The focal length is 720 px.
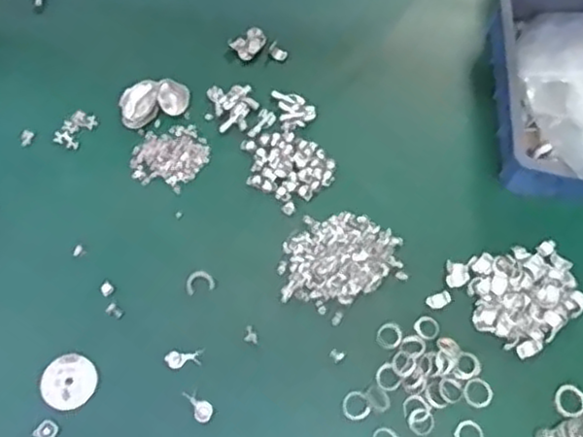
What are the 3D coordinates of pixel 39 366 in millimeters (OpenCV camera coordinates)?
(-203, 118, 604)

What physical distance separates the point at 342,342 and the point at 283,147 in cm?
19.9

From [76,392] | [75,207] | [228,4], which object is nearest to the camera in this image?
[76,392]

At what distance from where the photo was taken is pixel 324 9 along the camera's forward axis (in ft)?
2.573

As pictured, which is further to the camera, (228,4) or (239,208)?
(228,4)

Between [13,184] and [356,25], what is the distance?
1.275 ft

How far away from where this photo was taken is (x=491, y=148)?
720 mm

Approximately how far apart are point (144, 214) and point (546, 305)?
1.206 ft

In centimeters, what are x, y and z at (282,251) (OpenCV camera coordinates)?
(-0.7, 2.8, 65.3)

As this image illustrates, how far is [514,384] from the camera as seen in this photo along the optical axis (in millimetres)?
608

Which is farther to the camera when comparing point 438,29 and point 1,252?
point 438,29

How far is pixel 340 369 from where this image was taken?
0.607m

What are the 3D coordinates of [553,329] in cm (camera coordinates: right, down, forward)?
(22.6, 9.5, 61.9)

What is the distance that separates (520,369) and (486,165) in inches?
8.07

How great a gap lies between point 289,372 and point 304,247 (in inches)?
4.44

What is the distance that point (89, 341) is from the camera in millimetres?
616

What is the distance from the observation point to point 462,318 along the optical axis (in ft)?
2.072

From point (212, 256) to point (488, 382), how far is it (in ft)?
0.854

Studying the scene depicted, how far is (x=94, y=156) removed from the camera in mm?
695

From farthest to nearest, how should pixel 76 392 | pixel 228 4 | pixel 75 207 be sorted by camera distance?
pixel 228 4
pixel 75 207
pixel 76 392

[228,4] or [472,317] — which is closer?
[472,317]

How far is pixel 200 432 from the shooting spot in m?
0.584

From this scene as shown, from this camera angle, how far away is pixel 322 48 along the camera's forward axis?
2.499 ft
